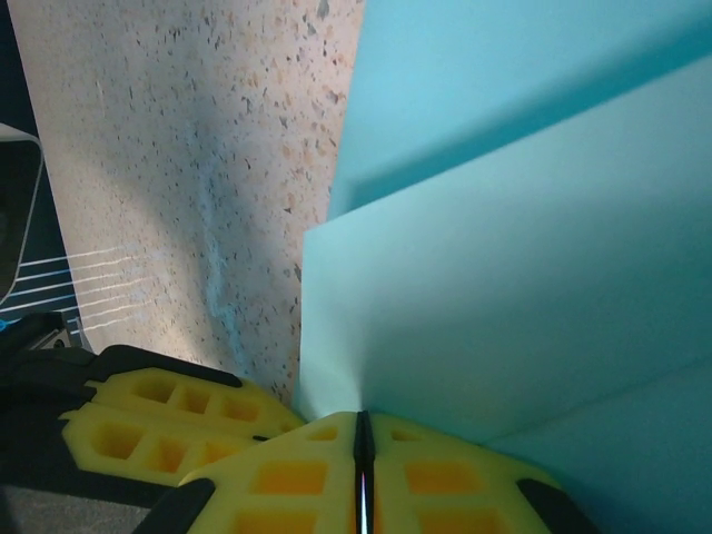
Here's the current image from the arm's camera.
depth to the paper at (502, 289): 6 cm
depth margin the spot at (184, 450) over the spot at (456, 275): 3 cm
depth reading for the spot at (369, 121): 8 cm
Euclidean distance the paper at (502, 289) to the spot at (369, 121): 4 cm
